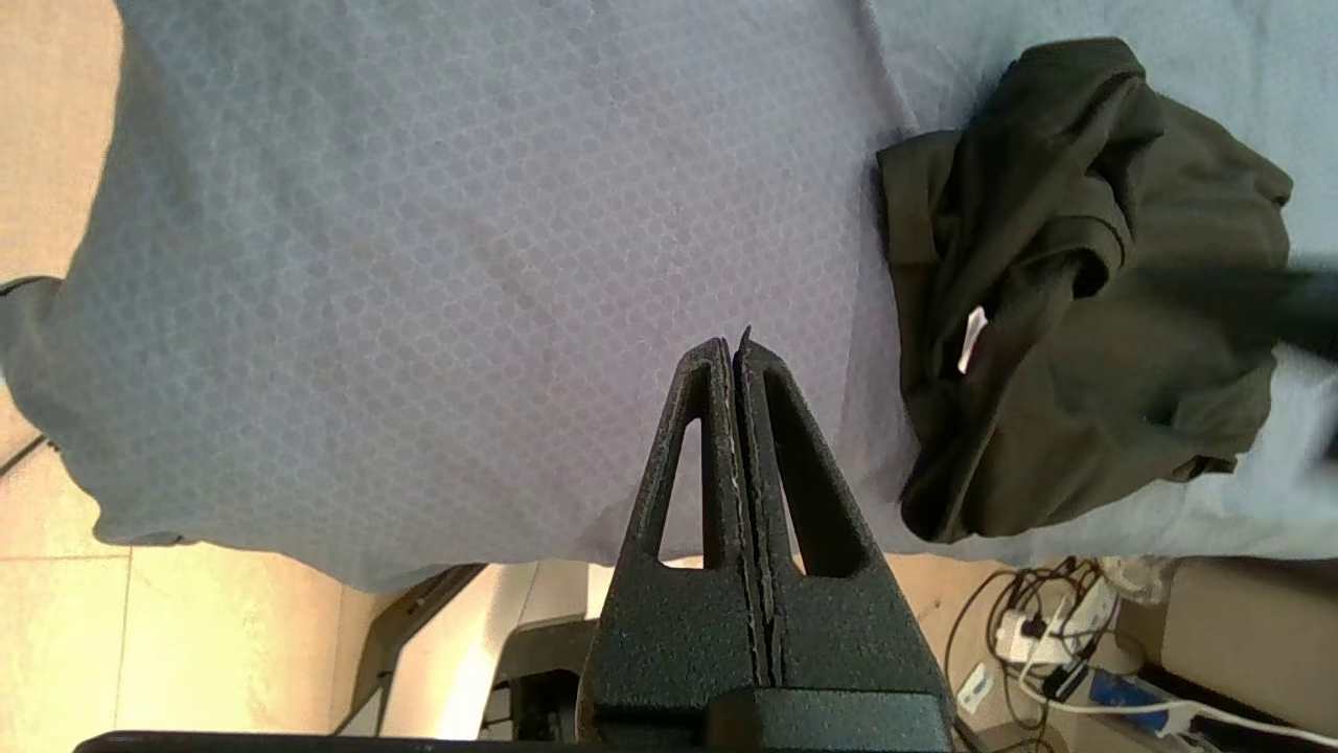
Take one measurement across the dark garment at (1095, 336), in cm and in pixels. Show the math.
Real size ≈ 22.7 cm
Opposite edges: (1075, 40), (1107, 502)
Size in pixels = √((1107 − 1075)² + (502 − 40)²) = 463 px
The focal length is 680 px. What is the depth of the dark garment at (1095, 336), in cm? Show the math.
Depth = focal length × real size ÷ size in pixels = 680 × 22.7 ÷ 463 = 33.3 cm
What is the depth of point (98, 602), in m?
0.657
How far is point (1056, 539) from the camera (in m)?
0.439
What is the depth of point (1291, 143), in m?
0.513
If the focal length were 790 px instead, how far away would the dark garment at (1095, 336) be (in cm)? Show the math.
Depth = focal length × real size ÷ size in pixels = 790 × 22.7 ÷ 463 = 38.7 cm
